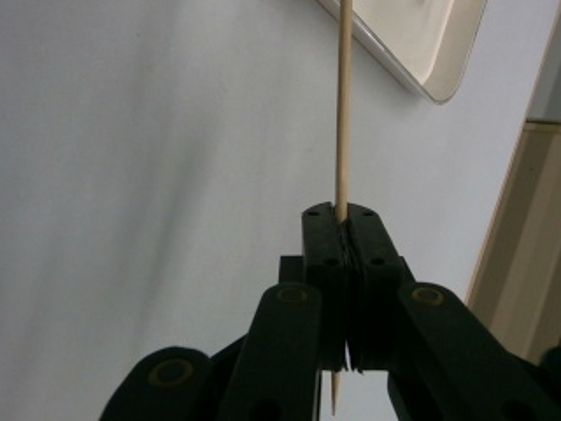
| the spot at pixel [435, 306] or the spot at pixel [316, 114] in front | the spot at pixel [435, 306] |
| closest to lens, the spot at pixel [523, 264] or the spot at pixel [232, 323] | the spot at pixel [232, 323] |
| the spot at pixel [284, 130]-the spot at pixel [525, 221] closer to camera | the spot at pixel [284, 130] |
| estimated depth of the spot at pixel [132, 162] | 117 millimeters |
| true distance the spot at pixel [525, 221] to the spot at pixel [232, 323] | 944 millimeters |
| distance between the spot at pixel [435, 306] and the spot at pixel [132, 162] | 93 millimeters |
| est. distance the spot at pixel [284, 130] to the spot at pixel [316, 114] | 20 millimeters |
